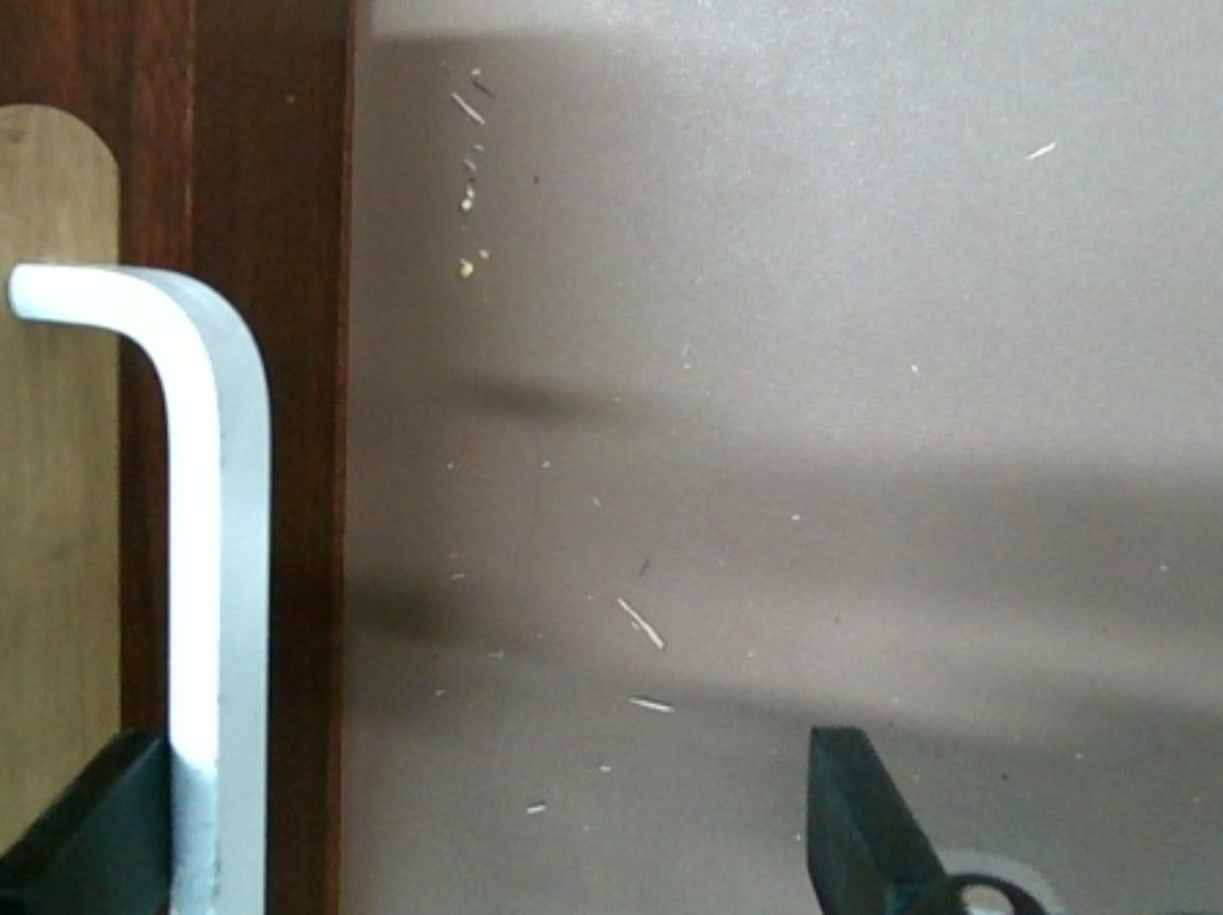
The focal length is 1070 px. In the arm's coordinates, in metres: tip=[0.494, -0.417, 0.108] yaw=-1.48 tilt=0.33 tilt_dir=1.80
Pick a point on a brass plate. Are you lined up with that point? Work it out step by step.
Brass plate: pixel (34, 512)
Where the gripper would land: (677, 539)
Gap right in the picture ≈ -0.066 m
Gap up in the picture ≈ 0.041 m
Picture right, in the arm's axes = (cos(yaw), sin(yaw)) = (cos(-1.48), sin(-1.48)) = (0.091, -0.996)
Picture up, in the arm's axes = (-sin(yaw), cos(yaw)) = (0.996, 0.091)
Move = gap right × picture right + gap up × picture up = -0.066 × (0.091, -0.996) + 0.041 × (0.996, 0.091) = (0.035, 0.069) m
Target = tip + move = (0.494, -0.417) + (0.035, 0.069) = (0.529, -0.348) m
Length of the move = √(0.035² + 0.069²) = 0.077 m
Lined up (within 0.02 m)? 0.077 ≥ 0.02, so no
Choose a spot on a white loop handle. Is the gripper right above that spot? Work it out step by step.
White loop handle: pixel (218, 594)
Where the gripper would land: (677, 539)
Gap right in the picture ≈ -0.023 m
Gap up in the picture ≈ 0.036 m (as if seen from straight overhead; perspective puts the point's pixel below the landing spot)
Picture right, in the arm's axes = (cos(yaw), sin(yaw)) = (cos(-1.48), sin(-1.48)) = (0.091, -0.996)
Picture up, in the arm's axes = (-sin(yaw), cos(yaw)) = (0.996, 0.091)
Move = gap right × picture right + gap up × picture up = -0.023 × (0.091, -0.996) + 0.036 × (0.996, 0.091) = (0.034, 0.026) m
Target = tip + move = (0.494, -0.417) + (0.034, 0.026) = (0.528, -0.391) m
Length of the move = √(0.034² + 0.026²) = 0.043 m
Lined up (within 0.02 m)? 0.043 ≥ 0.02, so no
